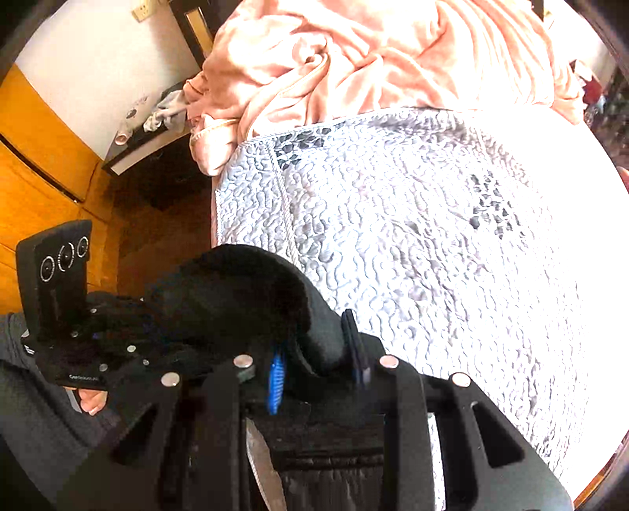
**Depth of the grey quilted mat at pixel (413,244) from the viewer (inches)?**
15.3

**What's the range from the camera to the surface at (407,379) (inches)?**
2.6

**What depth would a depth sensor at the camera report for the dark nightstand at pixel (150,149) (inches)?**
28.6

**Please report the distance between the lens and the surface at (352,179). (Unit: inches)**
17.6

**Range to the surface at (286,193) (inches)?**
18.7

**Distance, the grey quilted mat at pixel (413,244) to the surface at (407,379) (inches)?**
14.0

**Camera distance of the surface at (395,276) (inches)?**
15.0

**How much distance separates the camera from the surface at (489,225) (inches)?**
14.7

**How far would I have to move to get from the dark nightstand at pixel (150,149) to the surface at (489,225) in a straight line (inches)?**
44.5

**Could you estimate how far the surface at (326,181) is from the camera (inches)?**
17.7

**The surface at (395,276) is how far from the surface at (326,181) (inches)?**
8.7

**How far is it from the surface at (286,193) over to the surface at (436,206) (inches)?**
11.8

